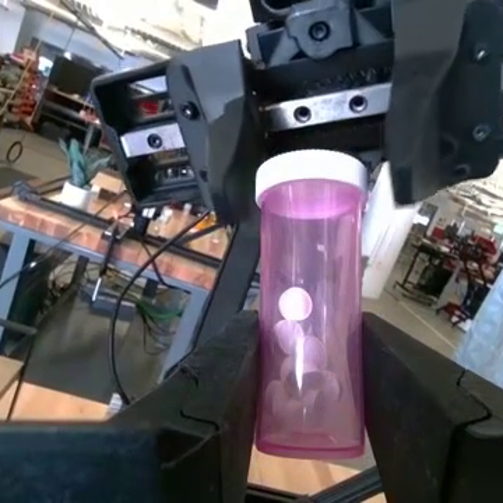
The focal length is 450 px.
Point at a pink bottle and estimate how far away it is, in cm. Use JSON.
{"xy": [312, 180], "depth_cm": 10.7}
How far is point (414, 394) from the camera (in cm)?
7.2
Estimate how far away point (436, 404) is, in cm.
6.5
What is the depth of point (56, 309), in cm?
236.9
